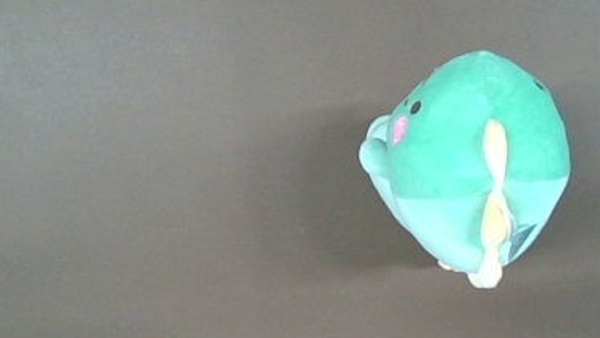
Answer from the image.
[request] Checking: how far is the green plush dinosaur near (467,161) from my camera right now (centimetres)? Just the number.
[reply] 32.9
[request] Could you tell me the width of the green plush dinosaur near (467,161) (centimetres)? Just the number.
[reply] 11.0
